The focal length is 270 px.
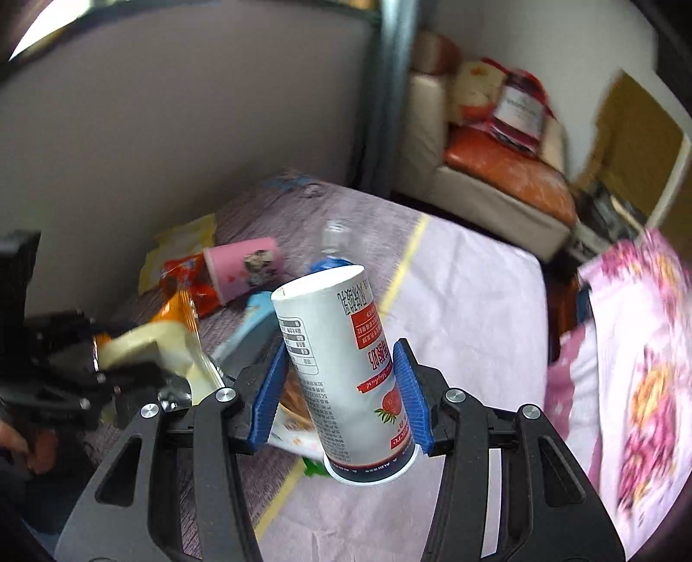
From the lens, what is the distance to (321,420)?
109 mm

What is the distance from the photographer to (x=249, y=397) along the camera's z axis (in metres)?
0.077

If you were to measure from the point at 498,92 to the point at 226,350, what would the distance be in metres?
1.475

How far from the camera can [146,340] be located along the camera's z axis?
0.135 m

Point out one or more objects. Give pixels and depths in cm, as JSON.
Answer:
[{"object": "white cup", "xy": [346, 372], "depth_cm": 10.0}]

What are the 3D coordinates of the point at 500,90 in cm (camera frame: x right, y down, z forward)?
(78.2, -93.1, 88.5)

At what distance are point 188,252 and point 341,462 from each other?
1.197ft

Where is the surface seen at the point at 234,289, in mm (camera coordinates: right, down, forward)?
(-122, 12, 287)

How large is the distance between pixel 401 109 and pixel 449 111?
0.387 m

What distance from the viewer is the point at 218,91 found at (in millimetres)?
378

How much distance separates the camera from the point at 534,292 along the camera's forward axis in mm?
358

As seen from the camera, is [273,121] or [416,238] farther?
[273,121]

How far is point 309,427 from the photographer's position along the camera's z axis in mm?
208

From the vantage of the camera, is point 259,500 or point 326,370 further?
point 259,500

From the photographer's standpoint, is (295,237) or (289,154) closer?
(295,237)

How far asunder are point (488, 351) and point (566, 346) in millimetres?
537

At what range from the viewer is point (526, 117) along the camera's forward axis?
0.836 meters

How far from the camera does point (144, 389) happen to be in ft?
0.444
